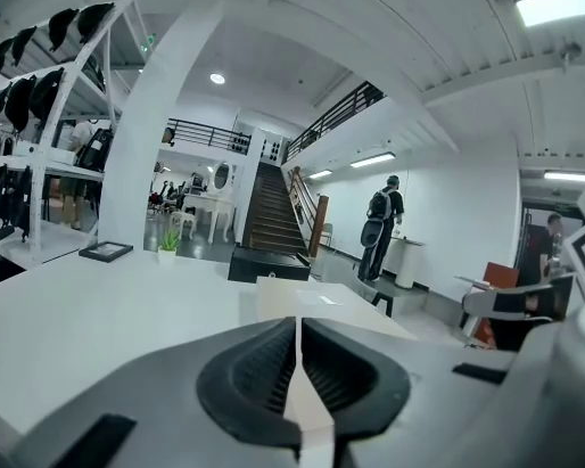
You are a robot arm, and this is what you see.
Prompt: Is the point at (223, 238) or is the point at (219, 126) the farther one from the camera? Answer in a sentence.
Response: That would be the point at (219, 126).

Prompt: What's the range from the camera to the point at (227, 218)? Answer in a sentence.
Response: I'd say 10.1 feet.

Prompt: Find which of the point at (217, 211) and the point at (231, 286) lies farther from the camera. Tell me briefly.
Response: The point at (217, 211), I'd say.

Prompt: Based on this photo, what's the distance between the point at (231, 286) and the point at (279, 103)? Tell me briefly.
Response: Just about 25.3 feet.

